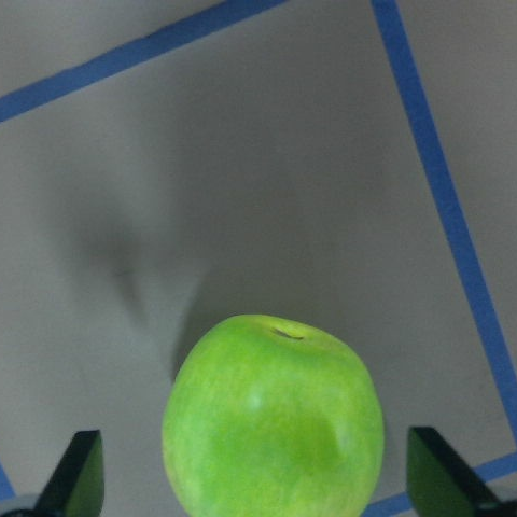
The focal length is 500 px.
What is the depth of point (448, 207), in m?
0.215
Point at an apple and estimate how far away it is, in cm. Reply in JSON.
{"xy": [273, 430], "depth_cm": 15.5}
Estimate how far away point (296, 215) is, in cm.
21.6
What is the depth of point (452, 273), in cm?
22.0
